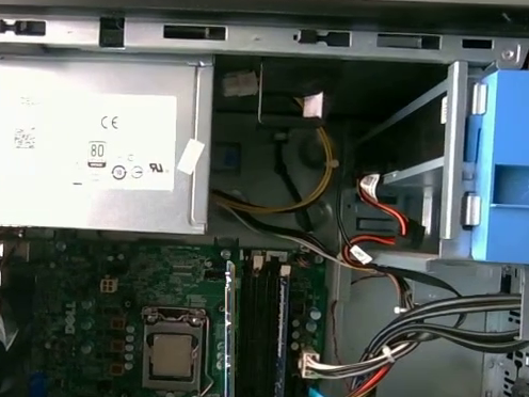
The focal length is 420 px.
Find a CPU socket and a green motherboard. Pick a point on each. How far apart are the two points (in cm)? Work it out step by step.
CPU socket: at (174, 329), depth ≈ 33.2 cm
Green motherboard: at (128, 363), depth ≈ 33.1 cm
Gap across the image ≈ 4.5 cm
Depth gap = 33.2 - 33.1 = 0.1 cm
Straight-line distance = √(gap across the image² + depth gap²) = √(4.5² + 0.1²) = 4.5 cm
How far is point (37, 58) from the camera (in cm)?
19.1
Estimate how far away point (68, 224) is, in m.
0.194
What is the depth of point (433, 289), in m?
0.285
